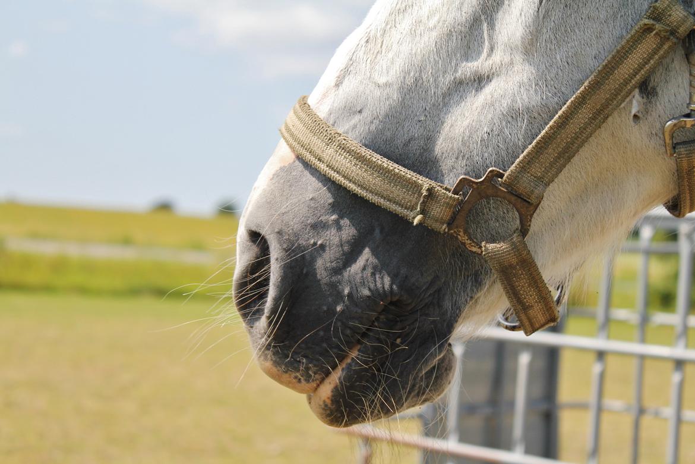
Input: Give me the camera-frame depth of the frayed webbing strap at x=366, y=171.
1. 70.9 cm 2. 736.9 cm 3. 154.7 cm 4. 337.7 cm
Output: 1
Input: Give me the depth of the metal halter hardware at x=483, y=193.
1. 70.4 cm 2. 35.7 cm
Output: 1
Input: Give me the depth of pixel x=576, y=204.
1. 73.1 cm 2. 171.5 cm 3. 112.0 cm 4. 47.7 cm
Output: 1
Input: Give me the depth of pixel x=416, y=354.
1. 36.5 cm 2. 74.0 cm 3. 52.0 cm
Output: 2
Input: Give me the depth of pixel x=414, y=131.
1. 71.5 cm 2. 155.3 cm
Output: 1
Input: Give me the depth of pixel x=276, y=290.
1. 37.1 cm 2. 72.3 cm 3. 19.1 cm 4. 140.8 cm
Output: 2
